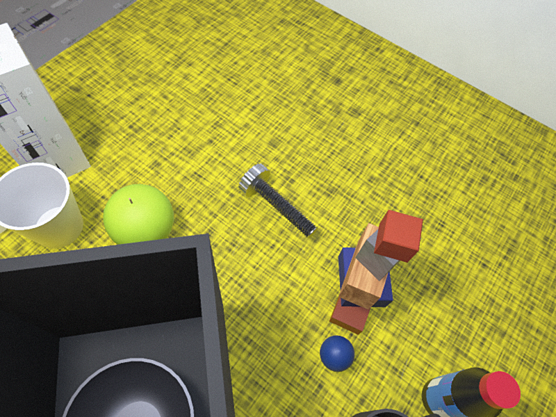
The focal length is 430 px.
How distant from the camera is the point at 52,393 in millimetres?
458

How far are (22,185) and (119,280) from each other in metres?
0.250

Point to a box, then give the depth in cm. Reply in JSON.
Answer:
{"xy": [33, 114], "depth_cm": 48.2}

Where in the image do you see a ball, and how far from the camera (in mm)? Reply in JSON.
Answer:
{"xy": [337, 353], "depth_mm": 470}

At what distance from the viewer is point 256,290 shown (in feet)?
1.762

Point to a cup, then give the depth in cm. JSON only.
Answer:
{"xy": [37, 203], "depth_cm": 54.6}

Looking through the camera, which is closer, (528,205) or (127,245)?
(127,245)

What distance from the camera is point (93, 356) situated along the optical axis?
1.597 feet

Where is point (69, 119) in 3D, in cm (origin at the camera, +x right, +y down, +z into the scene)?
(-31.3, -13.4, 63.9)

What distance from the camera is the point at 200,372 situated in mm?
486

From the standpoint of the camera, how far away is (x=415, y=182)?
0.626 metres

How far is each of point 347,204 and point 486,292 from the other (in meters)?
0.213

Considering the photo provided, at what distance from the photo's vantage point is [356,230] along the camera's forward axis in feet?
1.916

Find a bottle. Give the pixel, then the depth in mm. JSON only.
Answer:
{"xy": [470, 393], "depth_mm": 394}

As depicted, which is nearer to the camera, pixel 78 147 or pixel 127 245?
pixel 127 245

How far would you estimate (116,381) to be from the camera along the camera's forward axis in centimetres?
45.8

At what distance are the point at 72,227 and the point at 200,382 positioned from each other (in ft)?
0.798

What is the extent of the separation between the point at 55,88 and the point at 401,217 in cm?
57.0

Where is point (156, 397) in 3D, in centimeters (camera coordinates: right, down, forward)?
(-13.3, 20.6, 46.7)

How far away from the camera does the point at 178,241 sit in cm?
32.6

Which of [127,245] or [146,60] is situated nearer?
[127,245]
